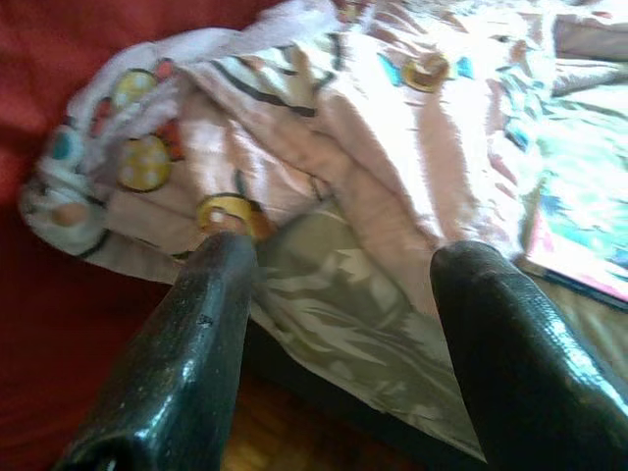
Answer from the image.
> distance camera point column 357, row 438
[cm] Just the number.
73.2
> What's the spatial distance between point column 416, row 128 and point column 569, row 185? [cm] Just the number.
19.4
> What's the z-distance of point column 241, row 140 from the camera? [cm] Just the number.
41.0
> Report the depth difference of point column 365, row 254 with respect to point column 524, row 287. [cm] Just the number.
33.5
